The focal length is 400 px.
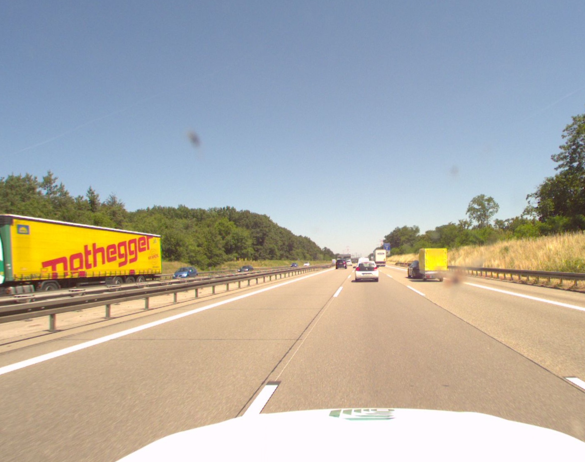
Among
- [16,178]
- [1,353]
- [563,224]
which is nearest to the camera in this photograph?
[1,353]

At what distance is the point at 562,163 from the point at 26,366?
176 ft

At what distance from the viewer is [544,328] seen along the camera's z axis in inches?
304

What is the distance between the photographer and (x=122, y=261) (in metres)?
28.1

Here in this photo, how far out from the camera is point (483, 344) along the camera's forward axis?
21.3ft

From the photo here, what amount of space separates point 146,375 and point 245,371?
1.31m

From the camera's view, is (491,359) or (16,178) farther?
(16,178)

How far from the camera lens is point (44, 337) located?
9270mm

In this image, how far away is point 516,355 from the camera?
565 centimetres

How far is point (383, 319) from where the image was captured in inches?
390

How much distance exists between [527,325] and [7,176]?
73.4 meters

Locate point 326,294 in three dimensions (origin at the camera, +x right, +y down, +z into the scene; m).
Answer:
(1.62, 2.83, 17.77)

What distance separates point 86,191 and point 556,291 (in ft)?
269

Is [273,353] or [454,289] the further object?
[454,289]

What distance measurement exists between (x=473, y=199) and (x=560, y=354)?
7308 centimetres

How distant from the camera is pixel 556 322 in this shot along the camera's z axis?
332 inches

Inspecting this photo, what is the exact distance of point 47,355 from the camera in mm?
7350

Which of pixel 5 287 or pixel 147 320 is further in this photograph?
pixel 5 287

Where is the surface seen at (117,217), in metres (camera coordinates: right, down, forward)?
(-31.21, -2.17, 81.14)

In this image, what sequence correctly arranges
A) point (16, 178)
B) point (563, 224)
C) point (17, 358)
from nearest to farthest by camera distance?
point (17, 358) < point (563, 224) < point (16, 178)

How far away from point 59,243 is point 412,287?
60.6ft

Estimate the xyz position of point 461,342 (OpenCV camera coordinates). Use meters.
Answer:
(3.09, 2.00, 6.80)

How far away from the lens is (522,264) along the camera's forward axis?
27.6 metres
